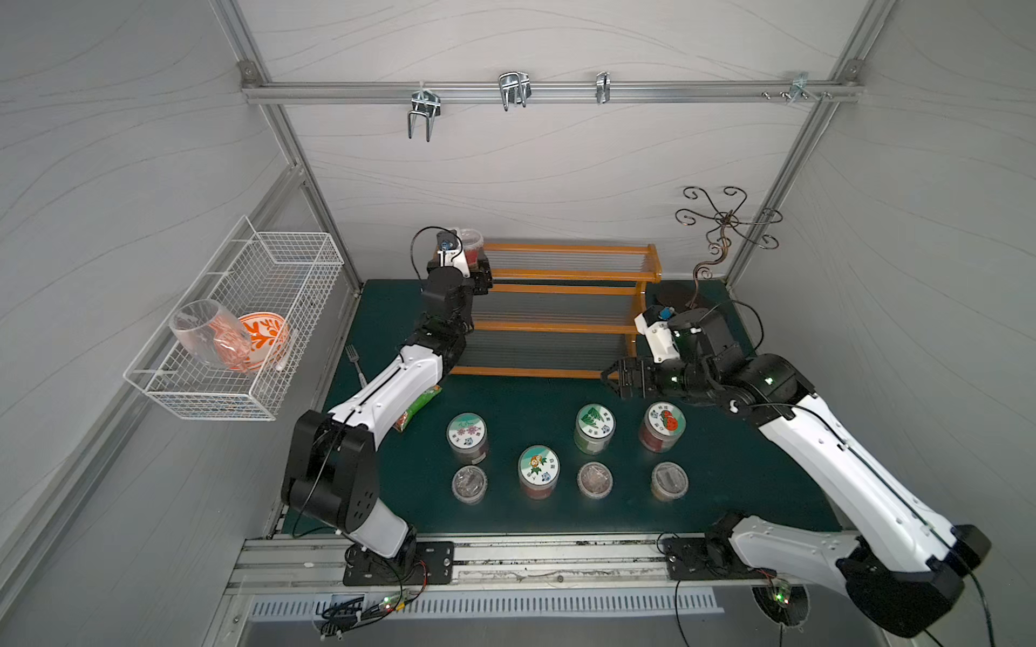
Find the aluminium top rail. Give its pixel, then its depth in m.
(253, 91), 0.790 m
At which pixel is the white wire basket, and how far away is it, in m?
(227, 349), 0.567 m
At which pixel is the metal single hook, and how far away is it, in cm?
(602, 90), 80.8 cm
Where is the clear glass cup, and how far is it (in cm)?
(203, 327), 49.2 cm
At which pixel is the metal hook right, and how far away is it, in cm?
(800, 88), 78.9 cm
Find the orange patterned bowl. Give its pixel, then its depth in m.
(270, 333), 0.691 m
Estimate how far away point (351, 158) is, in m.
0.97
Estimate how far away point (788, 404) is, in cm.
44.9
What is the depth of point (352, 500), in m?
0.44
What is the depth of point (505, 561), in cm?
76.1
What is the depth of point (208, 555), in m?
0.69
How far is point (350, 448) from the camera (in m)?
0.44
